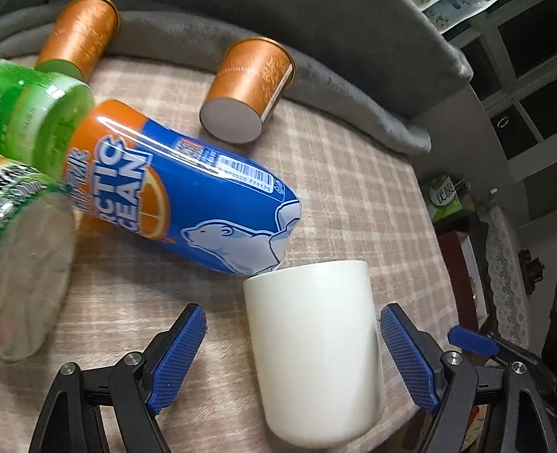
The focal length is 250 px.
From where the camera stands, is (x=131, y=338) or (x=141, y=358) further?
(x=131, y=338)

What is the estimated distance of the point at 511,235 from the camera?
0.761 m

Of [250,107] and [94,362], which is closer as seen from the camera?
[94,362]

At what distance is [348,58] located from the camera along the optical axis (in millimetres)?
281

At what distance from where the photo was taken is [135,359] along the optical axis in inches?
2.79

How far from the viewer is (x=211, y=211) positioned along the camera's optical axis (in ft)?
0.369

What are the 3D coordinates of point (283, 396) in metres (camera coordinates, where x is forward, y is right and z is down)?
(0.103, 0.001, 0.082)

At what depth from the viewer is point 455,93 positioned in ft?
1.066

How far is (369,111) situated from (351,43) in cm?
9.9

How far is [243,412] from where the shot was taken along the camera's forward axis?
0.420 ft

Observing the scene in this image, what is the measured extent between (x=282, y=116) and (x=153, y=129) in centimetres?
18.5

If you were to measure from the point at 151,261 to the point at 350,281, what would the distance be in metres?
0.115

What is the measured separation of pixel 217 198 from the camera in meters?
0.113

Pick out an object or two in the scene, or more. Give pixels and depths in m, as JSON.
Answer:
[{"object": "Arctic Ocean bottle", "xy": [199, 194], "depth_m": 0.110}]

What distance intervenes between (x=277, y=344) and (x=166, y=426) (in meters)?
0.089

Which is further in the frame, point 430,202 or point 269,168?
point 430,202

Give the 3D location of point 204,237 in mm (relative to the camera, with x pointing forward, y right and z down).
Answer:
(116, -35, 5)

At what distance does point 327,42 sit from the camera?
0.840 feet
